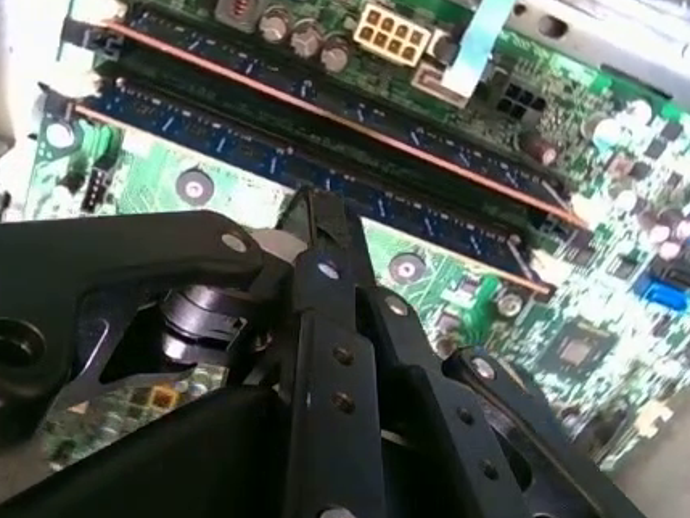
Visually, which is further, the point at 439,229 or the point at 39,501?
the point at 439,229

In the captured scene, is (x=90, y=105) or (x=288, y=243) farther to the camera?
(x=90, y=105)

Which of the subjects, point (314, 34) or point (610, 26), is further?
point (610, 26)

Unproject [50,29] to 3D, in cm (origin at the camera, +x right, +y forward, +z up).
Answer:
(-8.7, 18.1, 6.8)

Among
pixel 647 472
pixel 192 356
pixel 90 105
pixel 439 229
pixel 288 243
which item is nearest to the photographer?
pixel 192 356

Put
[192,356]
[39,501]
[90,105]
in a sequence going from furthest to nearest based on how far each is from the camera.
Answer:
1. [90,105]
2. [192,356]
3. [39,501]

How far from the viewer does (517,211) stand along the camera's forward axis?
20.1 centimetres

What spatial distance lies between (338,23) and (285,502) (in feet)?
0.461

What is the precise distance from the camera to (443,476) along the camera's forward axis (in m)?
0.082

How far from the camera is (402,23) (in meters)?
0.166

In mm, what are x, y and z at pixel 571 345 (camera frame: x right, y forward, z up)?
(81, 233, -31)

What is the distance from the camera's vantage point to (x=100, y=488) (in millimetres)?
61

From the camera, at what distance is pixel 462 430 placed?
0.289 ft

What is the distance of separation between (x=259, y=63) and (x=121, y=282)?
9.7 cm

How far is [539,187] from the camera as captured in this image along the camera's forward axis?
0.186m

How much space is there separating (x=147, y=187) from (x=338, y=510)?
0.154 meters

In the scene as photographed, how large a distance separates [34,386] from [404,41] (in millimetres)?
135

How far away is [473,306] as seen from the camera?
0.224 metres

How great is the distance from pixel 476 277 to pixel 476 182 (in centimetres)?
3.6

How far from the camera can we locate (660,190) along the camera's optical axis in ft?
0.677

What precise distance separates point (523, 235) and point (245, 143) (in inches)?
3.65

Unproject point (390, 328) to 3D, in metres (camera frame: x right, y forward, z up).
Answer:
(0.008, 0.112, -0.012)

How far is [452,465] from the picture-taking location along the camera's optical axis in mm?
81
